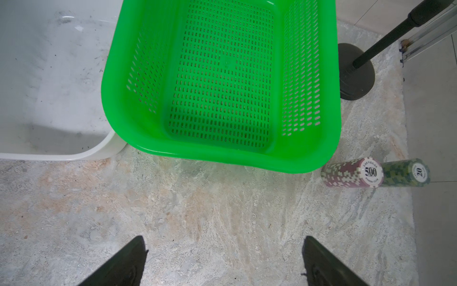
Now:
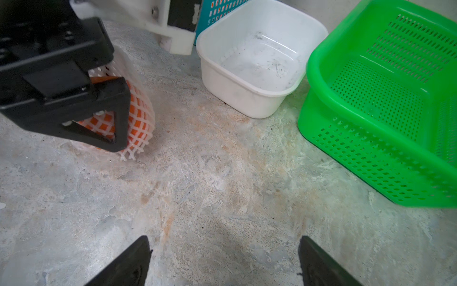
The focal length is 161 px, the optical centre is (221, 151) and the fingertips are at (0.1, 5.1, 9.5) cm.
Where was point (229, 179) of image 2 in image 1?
[120, 237]
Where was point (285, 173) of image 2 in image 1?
[169, 192]
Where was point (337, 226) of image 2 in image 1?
[225, 207]
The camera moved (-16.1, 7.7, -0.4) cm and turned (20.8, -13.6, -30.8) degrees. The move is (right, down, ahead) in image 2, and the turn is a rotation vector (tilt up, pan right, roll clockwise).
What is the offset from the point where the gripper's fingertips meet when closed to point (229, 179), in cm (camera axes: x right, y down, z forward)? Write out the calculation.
Same point in image 1: (120, 237)
Lens distortion: small
Without the rotation = (120, 237) rotated by (-20.8, 13.6, 30.8) degrees = (106, 241)
Shift in x = 106 − 229 = -123 px
Pixels from centre = 106 − 221 = -115 px
Depth = (focal length × move right − pixels from centre × move ahead) / shift = (161 × (-16.1) − (-115) × (-0.4)) / (-123) = (-2592.1 − 46) / (-123) = -2638.1 / (-123) = 21.4 cm
Right of the camera ≈ 1.0 cm
Down from the camera ≈ 3.5 cm
Offset = (right, down, depth) − fingertips = (1.0, 3.5, 21.4) − (0.1, 5.1, 9.5) = (0.9, -1.6, 11.9) cm
Between the fingers? no
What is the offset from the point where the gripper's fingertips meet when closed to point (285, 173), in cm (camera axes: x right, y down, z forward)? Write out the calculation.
Same point in image 1: (169, 192)
Lens distortion: small
Without the rotation = (169, 192) rotated by (-20.8, 13.6, 30.8) degrees = (173, 228)
Shift in x = 173 − 285 = -112 px
Pixels from centre = 173 − 221 = -48 px
Depth = (focal length × move right − pixels from centre × move ahead) / shift = (161 × (-16.1) − (-48) × (-0.4)) / (-112) = (-2592.1 − 19.2) / (-112) = -2611.3 / (-112) = 23.3 cm
Right of the camera ≈ 9.3 cm
Down from the camera ≈ 3.0 cm
Offset = (right, down, depth) − fingertips = (9.3, 3.0, 23.3) − (0.1, 5.1, 9.5) = (9.2, -2.1, 13.8) cm
Between the fingers? no
